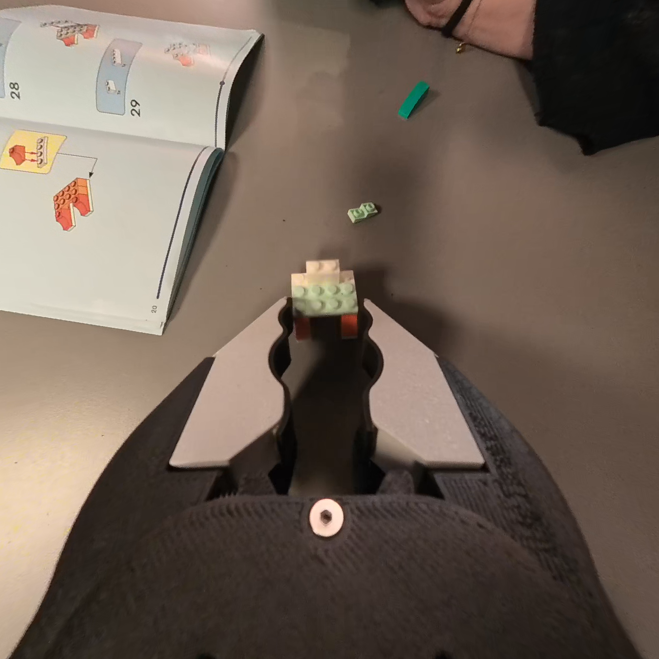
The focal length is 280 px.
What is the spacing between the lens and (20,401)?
13.6 centimetres

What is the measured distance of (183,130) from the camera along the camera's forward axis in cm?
18.1

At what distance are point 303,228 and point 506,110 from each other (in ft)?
0.583

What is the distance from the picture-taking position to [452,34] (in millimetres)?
218

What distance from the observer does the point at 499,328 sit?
0.154m

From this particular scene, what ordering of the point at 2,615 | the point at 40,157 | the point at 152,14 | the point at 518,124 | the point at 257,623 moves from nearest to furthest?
1. the point at 257,623
2. the point at 2,615
3. the point at 40,157
4. the point at 518,124
5. the point at 152,14

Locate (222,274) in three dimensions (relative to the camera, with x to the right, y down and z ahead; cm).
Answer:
(-6.2, -3.2, 15.9)

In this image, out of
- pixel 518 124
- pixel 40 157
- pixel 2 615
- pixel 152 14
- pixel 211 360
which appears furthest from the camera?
pixel 152 14

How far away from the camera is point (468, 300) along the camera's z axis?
159 millimetres

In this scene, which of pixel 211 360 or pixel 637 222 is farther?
pixel 637 222

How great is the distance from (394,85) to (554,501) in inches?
10.35

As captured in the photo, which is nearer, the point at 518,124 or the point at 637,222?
the point at 637,222

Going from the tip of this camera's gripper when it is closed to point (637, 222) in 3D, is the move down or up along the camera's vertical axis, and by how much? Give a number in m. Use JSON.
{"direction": "up", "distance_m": 0.053}

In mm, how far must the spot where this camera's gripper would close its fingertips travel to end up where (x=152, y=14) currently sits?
284

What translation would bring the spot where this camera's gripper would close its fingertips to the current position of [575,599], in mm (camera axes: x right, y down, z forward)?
(39, 58, -108)

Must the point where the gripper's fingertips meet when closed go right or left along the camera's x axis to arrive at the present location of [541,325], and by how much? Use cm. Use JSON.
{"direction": "right", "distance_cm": 11.9}

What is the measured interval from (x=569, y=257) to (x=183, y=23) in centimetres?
33.0

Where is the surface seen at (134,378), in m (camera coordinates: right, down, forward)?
(-0.099, 0.025, 0.141)

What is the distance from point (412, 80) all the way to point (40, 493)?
335 mm

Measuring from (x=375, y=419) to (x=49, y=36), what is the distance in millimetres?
312

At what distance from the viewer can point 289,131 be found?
0.625 feet

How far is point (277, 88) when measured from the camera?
0.661 feet

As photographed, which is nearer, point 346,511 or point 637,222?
point 346,511

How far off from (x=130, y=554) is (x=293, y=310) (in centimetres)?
10.0

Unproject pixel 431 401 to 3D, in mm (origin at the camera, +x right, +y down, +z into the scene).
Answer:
(29, 20, 78)

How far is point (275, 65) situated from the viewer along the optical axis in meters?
0.208

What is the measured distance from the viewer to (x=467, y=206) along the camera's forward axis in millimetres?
177
